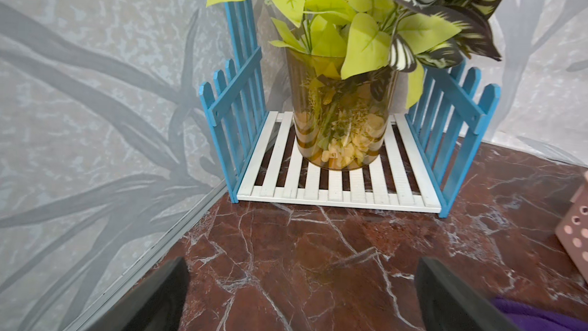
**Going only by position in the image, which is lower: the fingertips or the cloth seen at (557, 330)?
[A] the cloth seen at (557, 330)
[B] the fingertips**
A

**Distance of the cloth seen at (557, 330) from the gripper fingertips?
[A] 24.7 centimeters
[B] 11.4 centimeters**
A

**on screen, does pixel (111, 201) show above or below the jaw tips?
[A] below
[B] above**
B

